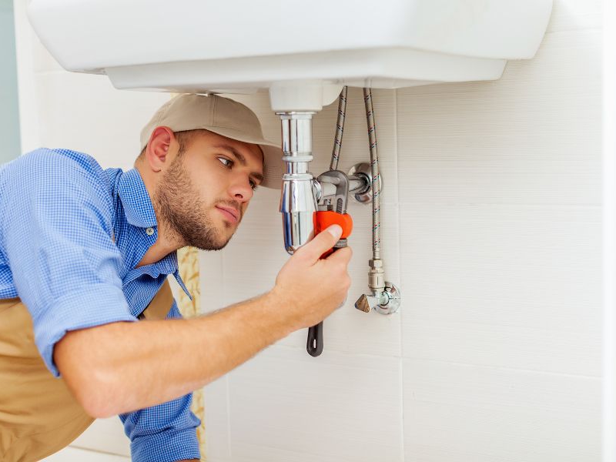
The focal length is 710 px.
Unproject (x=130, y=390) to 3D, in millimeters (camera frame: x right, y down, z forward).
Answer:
(-193, 173, 774)

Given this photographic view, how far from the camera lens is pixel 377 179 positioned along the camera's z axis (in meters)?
1.11

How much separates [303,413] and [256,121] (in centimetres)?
53

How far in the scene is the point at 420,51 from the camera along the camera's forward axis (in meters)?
0.74

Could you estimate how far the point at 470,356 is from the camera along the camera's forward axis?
1.12 m

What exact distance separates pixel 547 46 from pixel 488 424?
58cm

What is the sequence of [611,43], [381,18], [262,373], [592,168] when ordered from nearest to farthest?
[381,18] → [611,43] → [592,168] → [262,373]

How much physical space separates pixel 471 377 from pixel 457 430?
0.09 metres

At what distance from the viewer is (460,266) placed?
1.10m

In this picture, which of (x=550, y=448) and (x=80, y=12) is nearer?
(x=80, y=12)

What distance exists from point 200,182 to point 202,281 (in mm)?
334

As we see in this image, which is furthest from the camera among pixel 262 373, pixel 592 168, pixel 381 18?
pixel 262 373

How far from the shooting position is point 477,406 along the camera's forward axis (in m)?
1.12

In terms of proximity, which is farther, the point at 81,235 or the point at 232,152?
the point at 232,152

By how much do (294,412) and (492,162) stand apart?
0.57 m

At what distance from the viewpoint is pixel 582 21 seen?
987 millimetres

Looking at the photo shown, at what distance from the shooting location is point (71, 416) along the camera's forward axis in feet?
3.80

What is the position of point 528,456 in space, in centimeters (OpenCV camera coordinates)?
(34, 35, 109)

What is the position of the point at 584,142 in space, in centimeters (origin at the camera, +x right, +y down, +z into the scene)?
(39, -12, 100)

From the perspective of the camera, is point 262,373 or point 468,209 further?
point 262,373

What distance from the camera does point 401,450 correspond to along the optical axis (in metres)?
1.19

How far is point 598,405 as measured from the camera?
1038 mm

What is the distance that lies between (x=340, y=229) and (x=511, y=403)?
394 mm
